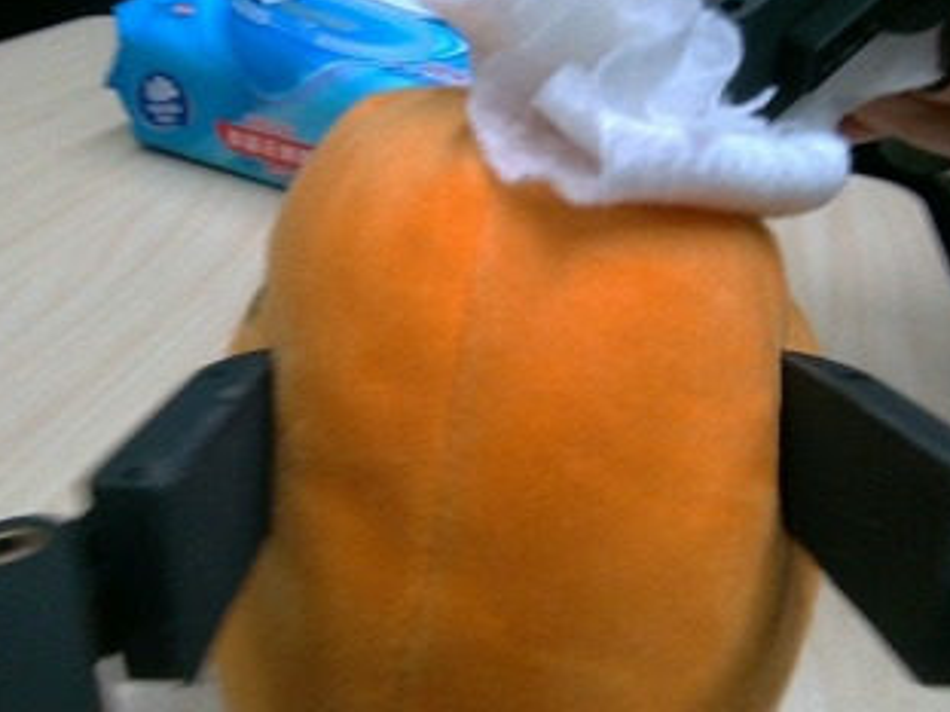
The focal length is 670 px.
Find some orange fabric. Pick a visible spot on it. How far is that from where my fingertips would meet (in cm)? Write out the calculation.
Where the fingertips would meet: at (520, 389), depth ≈ 11.4 cm
Orange fabric: at (529, 554), depth ≈ 7.2 cm
Ahead = object depth - fingertip depth = 7.2 - 11.4 = -4.2 cm
Right of the fingertips ≈ -0.2 cm
Down from the fingertips ≈ 1.5 cm
Distance = √(ahead² + right² + down²) = √((-4.2)² + (-0.2)² + 1.5²) = 4.5 cm
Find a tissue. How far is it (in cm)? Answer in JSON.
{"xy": [606, 120], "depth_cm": 8.4}
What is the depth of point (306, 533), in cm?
7.9
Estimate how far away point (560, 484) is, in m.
0.072
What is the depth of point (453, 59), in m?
0.305
